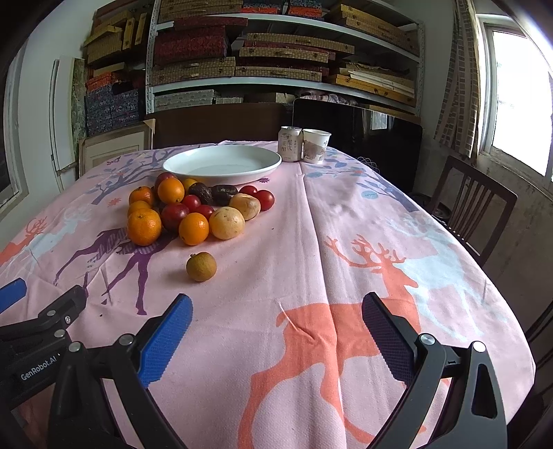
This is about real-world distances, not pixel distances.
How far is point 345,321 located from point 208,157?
49.3 centimetres

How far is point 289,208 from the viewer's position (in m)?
0.317

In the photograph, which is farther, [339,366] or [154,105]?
[154,105]

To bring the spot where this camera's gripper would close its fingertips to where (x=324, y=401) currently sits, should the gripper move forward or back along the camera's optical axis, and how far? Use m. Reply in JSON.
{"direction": "back", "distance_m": 0.028}

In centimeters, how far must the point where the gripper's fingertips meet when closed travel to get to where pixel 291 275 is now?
7.5

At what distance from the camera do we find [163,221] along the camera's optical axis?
0.237m

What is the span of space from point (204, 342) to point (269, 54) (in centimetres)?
138.2

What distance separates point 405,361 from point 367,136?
1.406 m

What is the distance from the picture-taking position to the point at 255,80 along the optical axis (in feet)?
3.369

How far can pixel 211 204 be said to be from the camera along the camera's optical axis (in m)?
0.315

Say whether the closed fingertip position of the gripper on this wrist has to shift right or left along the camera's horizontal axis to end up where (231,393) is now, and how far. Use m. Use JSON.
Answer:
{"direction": "left", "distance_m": 0.031}

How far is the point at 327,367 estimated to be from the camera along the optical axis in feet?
0.411

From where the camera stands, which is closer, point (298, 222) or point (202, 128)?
point (298, 222)

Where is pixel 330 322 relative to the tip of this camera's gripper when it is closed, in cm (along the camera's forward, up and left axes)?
(3.0, -3.4, -4.2)

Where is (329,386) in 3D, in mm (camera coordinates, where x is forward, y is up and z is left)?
(112, -100, -34)

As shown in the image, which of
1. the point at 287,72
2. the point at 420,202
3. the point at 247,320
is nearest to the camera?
the point at 247,320

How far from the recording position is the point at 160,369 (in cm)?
6.5

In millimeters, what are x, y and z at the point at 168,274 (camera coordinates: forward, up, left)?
(195, -39, 111)

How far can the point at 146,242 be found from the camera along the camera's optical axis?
8.59 inches

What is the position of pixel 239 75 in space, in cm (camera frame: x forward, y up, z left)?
(98.8, 95.3, 22.6)

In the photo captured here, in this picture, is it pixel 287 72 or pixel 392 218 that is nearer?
pixel 392 218

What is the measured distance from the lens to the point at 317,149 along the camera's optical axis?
0.505 meters

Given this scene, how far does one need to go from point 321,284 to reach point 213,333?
108 mm

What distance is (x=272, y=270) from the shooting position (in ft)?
0.682

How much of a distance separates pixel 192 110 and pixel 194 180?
107.2 centimetres

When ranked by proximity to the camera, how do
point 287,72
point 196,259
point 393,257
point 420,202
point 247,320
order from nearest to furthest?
point 247,320
point 196,259
point 393,257
point 287,72
point 420,202

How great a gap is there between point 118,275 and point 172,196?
0.402 feet
